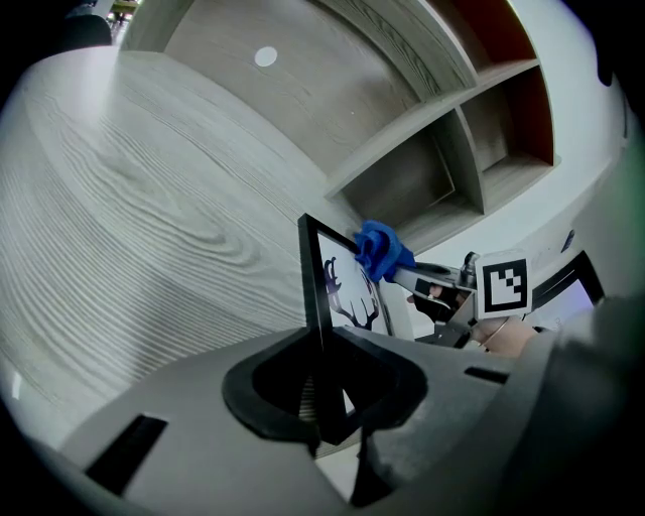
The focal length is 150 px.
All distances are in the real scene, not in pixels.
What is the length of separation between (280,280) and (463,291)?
225 millimetres

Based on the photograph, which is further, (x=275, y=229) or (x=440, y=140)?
(x=440, y=140)

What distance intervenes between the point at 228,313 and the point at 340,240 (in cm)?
14.9

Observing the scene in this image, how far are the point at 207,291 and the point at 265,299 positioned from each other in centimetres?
3.7

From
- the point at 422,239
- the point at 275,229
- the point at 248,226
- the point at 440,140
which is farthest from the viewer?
the point at 422,239

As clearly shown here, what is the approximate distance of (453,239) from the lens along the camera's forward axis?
31.6 centimetres

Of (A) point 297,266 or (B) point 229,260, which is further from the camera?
(A) point 297,266

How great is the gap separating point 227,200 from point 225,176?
0.029 meters

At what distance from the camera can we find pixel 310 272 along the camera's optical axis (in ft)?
0.440

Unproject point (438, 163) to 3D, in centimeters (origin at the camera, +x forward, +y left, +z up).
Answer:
(29.4, -29.2, 23.7)

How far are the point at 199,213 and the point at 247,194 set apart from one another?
0.172ft

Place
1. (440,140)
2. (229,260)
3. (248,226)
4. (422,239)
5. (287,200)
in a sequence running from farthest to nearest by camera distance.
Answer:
(422,239)
(440,140)
(287,200)
(248,226)
(229,260)

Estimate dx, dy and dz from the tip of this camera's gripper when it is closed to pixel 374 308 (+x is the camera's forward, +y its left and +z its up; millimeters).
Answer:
(71, -57, -12)

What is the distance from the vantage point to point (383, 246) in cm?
19.3

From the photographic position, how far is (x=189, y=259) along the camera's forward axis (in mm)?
70

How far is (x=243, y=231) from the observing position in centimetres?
10.6

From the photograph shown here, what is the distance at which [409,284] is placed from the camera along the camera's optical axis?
20.3 centimetres

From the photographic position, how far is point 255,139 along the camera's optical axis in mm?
183

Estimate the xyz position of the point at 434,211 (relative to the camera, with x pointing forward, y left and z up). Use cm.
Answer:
(37.2, -32.2, 13.3)

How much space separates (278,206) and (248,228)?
54mm

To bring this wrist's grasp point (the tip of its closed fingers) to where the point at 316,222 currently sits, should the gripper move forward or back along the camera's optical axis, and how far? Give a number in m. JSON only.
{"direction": "forward", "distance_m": 0.056}

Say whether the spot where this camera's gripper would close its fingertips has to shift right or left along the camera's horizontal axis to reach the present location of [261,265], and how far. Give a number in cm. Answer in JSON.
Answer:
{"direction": "left", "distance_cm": 5.3}

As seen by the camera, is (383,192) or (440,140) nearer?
(440,140)

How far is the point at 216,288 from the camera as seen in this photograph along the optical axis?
0.247ft

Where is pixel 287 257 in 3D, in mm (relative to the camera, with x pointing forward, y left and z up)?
(130, 31, 0)

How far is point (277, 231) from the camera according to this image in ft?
0.443

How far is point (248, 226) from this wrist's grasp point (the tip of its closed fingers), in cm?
10.3
